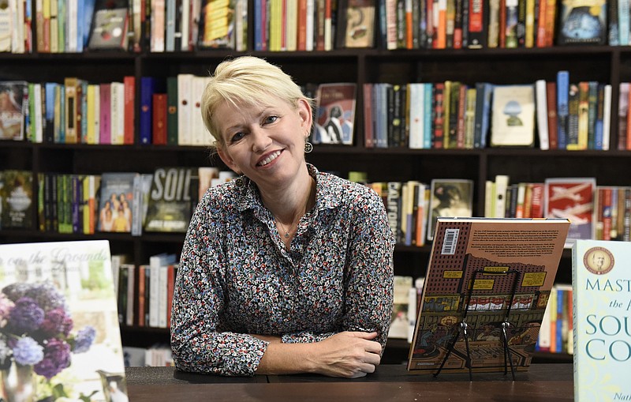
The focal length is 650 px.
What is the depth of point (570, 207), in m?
2.684
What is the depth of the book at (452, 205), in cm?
277.3
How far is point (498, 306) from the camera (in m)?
1.230
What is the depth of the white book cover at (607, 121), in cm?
258.8
